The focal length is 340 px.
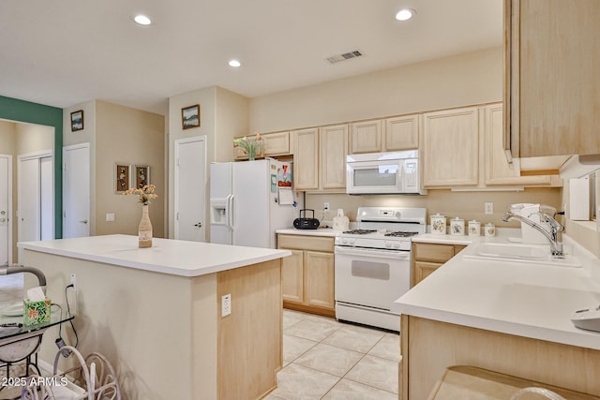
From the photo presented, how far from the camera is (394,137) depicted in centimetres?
352

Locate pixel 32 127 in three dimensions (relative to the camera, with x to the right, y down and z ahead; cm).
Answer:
(-490, -132, 620)

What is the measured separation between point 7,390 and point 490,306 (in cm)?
280

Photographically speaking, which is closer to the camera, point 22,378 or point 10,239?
point 22,378

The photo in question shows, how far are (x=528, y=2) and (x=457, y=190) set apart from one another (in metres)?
2.88

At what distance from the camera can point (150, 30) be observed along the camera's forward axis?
9.87 feet

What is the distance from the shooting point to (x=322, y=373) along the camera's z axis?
2.43m

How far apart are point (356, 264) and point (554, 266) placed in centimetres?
176

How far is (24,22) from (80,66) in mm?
948

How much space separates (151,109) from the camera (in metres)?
5.54

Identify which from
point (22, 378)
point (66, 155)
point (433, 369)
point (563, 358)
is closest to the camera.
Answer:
point (563, 358)

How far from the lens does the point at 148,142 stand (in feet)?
18.9

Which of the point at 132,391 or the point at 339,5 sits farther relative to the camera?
the point at 339,5

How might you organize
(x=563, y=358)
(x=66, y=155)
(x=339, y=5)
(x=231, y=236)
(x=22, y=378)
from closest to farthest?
(x=563, y=358), (x=22, y=378), (x=339, y=5), (x=231, y=236), (x=66, y=155)

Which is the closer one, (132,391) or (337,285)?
(132,391)

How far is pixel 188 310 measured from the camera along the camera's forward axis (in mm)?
1667

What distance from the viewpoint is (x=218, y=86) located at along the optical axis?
14.6 ft

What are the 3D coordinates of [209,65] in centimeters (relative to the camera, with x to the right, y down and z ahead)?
(-100, -150, 376)

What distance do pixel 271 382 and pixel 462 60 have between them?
3464mm

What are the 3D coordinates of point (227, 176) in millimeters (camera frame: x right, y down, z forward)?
(-890, -287, 4152)

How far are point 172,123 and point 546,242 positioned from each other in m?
4.60

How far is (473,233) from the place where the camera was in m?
3.30

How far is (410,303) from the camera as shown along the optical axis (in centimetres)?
113
